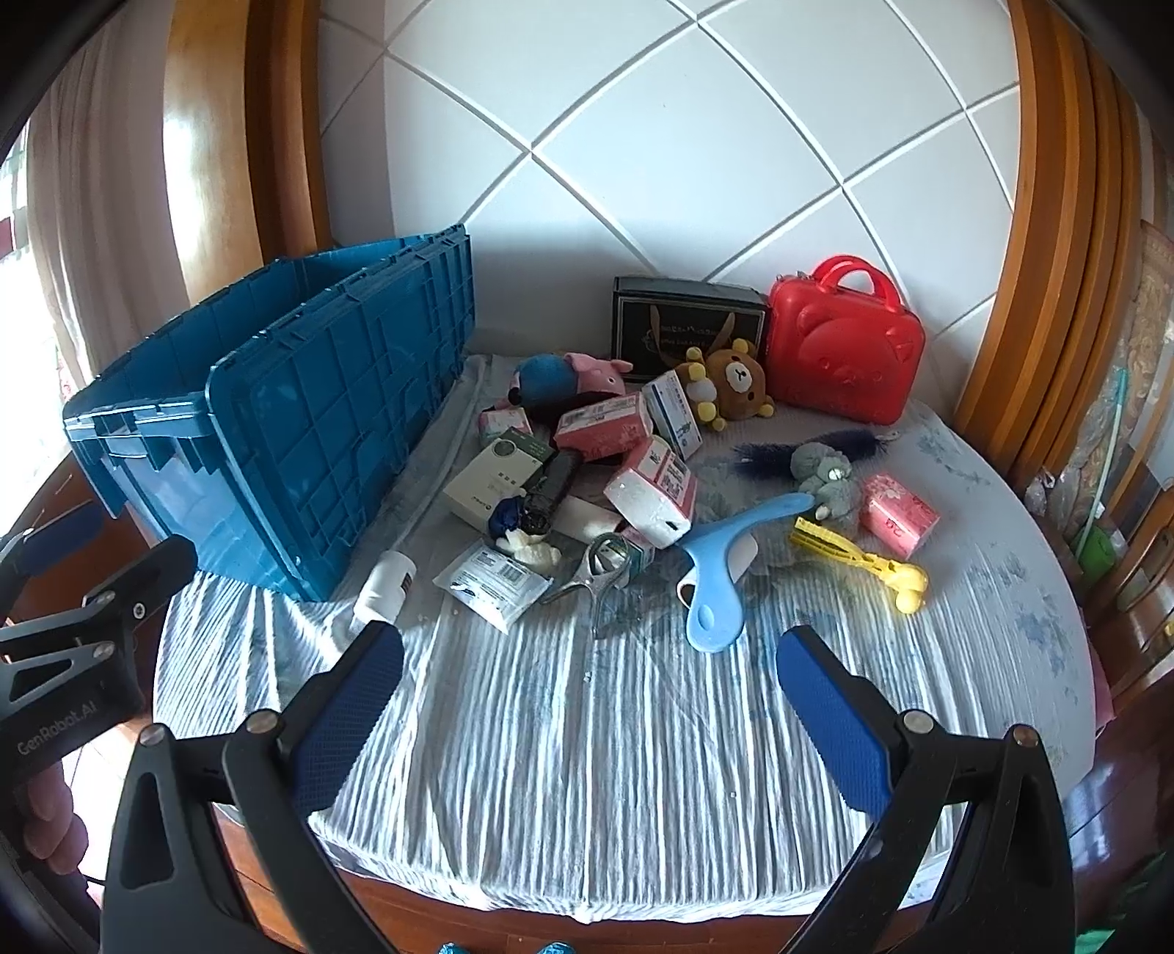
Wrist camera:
### For my lab report, what is the width of the white packet located at (483, 577), in cm?
6.8 cm

### Which of the blue crate located at (258, 428) and the white cloth located at (633, 773) is the camera farther from?
the white cloth

